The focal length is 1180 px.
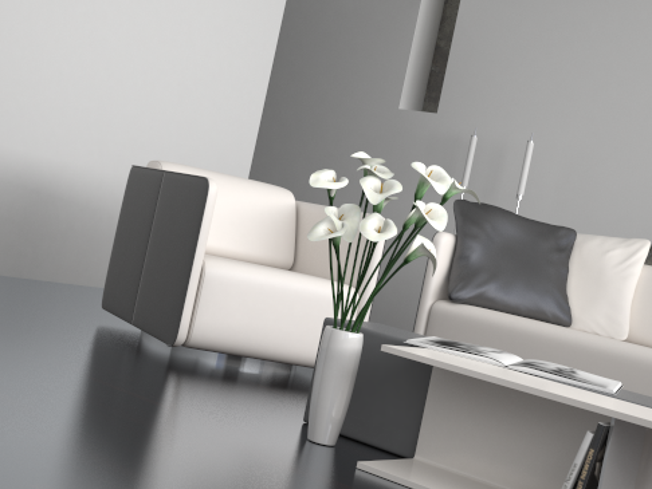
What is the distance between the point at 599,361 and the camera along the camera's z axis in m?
4.62

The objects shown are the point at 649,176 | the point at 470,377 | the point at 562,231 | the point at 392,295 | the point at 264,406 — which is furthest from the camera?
the point at 392,295

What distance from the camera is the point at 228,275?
419 centimetres

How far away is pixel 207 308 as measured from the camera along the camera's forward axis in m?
4.17

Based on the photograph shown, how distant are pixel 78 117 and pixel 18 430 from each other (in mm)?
3639

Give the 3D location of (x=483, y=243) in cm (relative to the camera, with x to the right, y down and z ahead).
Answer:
(66, -1, 511)

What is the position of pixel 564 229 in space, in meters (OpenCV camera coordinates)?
(1.03, -0.07, 5.29)

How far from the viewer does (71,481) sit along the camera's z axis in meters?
2.24

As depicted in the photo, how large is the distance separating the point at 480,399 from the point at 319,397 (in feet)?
1.38

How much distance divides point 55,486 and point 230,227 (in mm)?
2682

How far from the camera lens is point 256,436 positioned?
124 inches

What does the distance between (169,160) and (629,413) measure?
4.24 meters

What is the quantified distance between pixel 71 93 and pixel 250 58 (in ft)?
4.50

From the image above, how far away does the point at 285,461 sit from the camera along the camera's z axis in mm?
2903

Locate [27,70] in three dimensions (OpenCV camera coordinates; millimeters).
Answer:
(-1467, -856, 5665)

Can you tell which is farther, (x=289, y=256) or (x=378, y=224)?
(x=289, y=256)

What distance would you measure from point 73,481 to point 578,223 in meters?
5.54

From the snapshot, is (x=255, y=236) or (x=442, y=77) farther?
(x=442, y=77)

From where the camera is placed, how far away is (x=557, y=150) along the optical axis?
7.51 metres

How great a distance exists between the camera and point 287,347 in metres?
4.33

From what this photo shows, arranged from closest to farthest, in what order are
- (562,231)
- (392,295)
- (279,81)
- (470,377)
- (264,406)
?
(470,377), (264,406), (562,231), (392,295), (279,81)

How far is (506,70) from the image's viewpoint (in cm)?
778

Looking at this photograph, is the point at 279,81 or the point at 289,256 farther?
the point at 279,81
